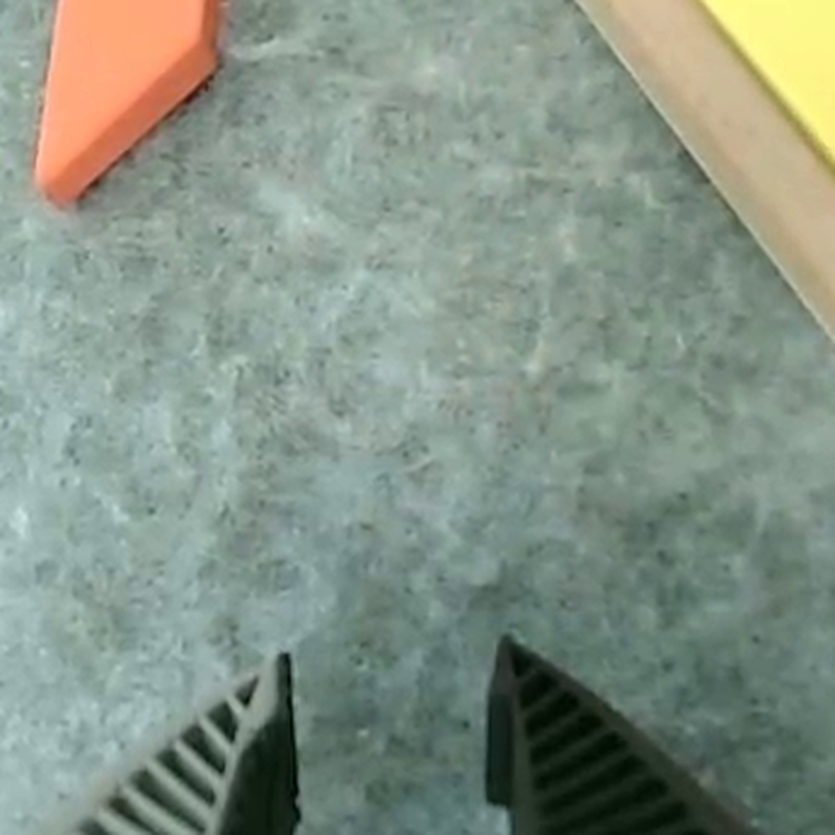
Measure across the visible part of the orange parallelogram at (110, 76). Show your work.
True span ≈ 2.4 cm
Edges: (49, 68), (200, 88)
Span in pixels = √((200 - 49)² + (88 - 68)²) = 152 px
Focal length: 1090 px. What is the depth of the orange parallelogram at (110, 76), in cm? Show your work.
Depth = focal length × true span / span in pixels = 1090 × 2.4 / 152 = 17.2 cm
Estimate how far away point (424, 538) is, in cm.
15.2
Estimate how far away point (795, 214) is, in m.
0.148
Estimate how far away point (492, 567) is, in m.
0.150
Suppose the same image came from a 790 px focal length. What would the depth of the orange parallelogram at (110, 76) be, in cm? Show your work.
Depth = focal length × true span / span in pixels = 790 × 2.4 / 152 = 12.5 cm
